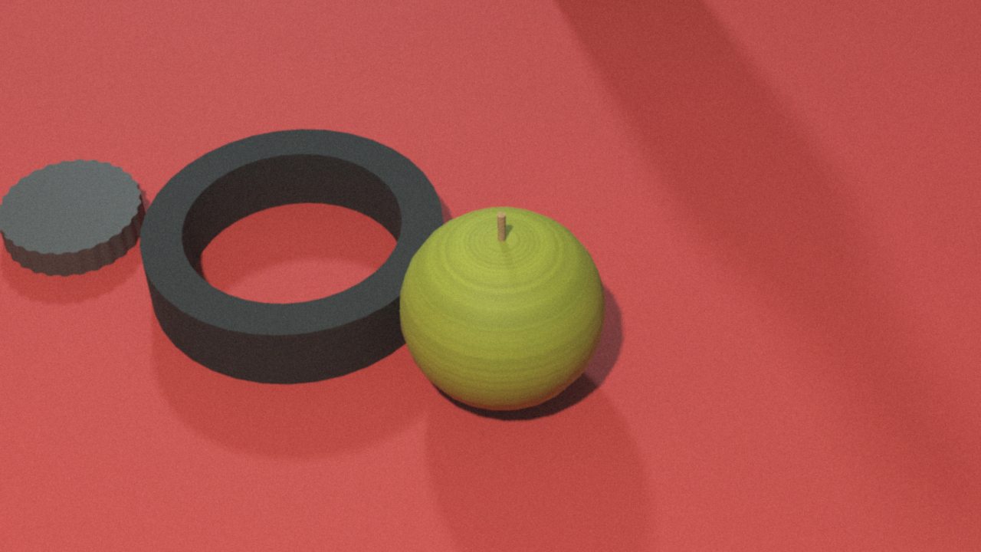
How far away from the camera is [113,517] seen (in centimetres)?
47.9

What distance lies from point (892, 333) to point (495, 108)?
0.184 metres

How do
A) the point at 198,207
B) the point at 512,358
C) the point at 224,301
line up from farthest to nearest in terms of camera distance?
the point at 198,207 > the point at 224,301 > the point at 512,358

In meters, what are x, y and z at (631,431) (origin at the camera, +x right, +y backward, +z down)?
(0.046, -0.501, 0.050)

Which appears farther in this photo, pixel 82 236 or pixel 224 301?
pixel 82 236

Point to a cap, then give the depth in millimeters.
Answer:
(71, 217), 561 millimeters

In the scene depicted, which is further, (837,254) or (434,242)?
(837,254)

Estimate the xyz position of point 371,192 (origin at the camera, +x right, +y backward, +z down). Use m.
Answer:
(-0.043, -0.564, -0.030)

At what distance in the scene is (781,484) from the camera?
0.485m

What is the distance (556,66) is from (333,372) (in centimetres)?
18.8

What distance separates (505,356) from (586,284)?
0.115ft

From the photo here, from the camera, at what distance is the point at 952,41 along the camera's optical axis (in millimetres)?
648

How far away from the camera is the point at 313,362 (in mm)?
511

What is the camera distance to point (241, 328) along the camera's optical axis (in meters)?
0.502

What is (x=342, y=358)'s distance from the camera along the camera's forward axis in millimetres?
514

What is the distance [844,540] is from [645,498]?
0.061 metres

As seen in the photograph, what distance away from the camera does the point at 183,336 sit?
51.9cm

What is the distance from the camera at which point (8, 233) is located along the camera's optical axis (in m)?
0.555
